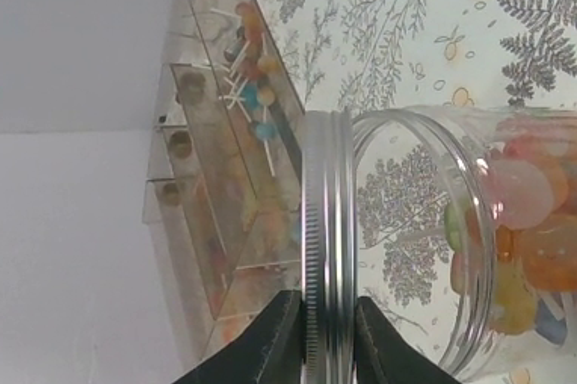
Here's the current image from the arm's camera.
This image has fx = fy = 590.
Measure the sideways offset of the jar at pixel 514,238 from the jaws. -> 51 millimetres right
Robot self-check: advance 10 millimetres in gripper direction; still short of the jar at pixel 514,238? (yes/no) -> yes
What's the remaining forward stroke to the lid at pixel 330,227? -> roughly 7 millimetres
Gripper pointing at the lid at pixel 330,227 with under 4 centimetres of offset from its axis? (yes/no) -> yes
